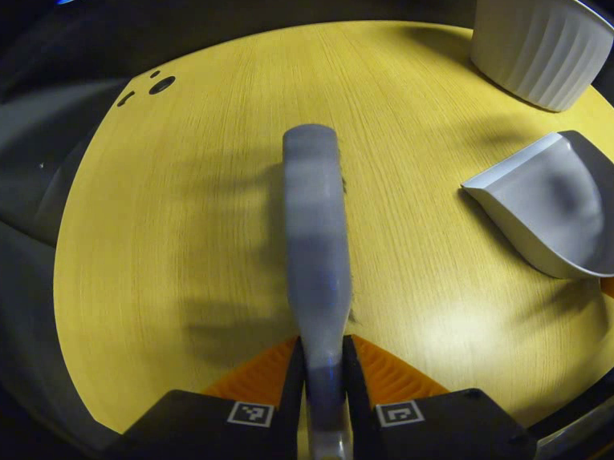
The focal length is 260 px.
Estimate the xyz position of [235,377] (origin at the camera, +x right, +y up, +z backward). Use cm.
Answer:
(-3.1, -7.1, -8.9)

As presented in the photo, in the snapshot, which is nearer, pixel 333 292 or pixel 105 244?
pixel 333 292

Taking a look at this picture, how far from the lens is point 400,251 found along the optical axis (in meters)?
0.168

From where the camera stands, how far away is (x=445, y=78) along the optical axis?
0.217 metres

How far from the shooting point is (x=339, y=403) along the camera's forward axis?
9.3cm

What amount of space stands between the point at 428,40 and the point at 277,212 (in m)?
0.378

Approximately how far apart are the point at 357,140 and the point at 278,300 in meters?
0.157

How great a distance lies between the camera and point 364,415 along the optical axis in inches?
2.56

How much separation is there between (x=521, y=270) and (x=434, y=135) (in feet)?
0.496

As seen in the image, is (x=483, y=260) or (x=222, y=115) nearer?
(x=483, y=260)

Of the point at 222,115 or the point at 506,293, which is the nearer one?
the point at 506,293

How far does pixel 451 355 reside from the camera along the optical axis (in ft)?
0.453

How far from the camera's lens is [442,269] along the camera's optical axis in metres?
0.159

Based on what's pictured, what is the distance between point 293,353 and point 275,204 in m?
0.121

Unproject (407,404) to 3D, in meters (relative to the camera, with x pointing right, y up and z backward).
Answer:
(0.032, -0.067, -0.062)

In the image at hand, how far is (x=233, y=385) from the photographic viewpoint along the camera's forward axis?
0.270ft

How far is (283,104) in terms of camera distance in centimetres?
22.8
